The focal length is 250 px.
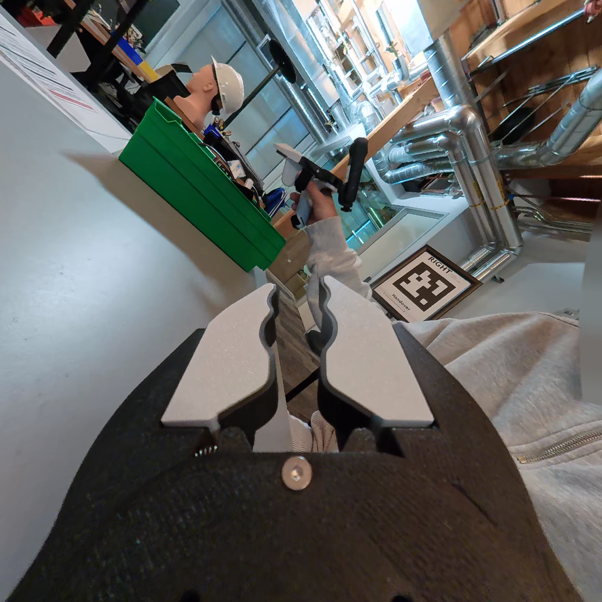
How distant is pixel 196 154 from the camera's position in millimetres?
385

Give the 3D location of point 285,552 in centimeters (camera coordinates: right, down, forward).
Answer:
(-0.2, 4.0, 4.1)

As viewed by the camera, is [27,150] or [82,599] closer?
[82,599]

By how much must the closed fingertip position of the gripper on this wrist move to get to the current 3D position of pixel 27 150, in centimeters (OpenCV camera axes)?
(-23.5, -12.0, 7.4)

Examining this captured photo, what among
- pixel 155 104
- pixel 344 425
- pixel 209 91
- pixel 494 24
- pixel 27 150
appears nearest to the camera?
pixel 344 425

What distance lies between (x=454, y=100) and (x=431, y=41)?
0.513 meters

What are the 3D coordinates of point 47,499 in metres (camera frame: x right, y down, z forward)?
(-0.090, 0.070, 0.090)

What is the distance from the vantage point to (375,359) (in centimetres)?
8.0

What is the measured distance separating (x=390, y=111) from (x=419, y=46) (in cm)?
169.8

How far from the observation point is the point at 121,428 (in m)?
0.062

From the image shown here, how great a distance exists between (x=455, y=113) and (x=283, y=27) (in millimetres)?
3626

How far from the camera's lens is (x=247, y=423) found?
7.0 cm

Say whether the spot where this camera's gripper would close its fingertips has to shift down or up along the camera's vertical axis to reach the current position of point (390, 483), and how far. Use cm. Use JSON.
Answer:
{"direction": "down", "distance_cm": 4.5}

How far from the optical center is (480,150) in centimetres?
220.5

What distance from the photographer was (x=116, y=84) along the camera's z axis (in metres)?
2.698

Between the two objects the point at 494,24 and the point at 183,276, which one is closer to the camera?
the point at 183,276

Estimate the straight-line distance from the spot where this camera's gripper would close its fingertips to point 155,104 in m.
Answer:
0.402

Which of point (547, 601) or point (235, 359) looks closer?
point (547, 601)

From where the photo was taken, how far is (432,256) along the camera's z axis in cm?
95.7

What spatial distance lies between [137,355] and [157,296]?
2.90 inches

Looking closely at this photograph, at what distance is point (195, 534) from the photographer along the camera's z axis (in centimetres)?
4.2

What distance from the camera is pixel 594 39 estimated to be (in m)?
1.903

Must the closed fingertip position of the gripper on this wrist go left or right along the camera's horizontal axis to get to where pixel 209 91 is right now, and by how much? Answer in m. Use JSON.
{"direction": "left", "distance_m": 0.513}

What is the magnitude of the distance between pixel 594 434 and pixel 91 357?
0.392 meters

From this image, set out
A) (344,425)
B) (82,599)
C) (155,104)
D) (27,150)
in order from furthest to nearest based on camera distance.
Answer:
(155,104)
(27,150)
(344,425)
(82,599)

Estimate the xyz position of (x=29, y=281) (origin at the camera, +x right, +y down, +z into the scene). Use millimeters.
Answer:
(-150, -11, 139)

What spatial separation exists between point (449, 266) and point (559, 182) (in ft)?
10.160
